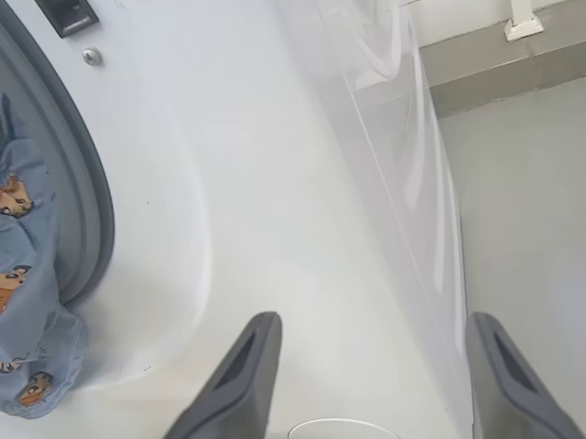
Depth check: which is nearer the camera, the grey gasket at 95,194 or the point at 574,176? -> The grey gasket at 95,194
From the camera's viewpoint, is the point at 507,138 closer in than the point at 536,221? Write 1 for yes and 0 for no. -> 0
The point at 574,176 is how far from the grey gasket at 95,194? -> 0.578 m
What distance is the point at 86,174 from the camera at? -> 0.259 m
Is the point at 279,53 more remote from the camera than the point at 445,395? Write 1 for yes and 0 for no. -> 0
